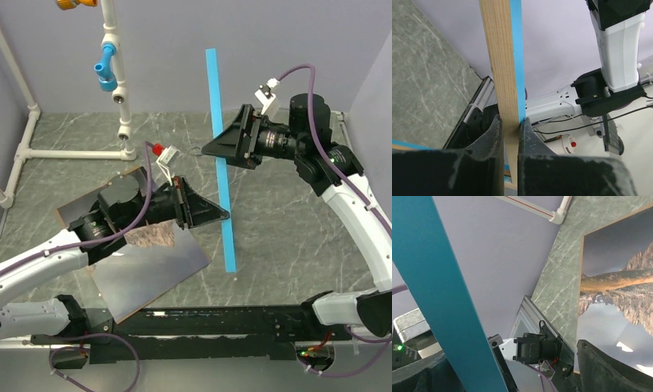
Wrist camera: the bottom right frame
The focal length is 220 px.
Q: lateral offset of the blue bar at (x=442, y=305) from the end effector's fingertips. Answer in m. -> 0.031 m left
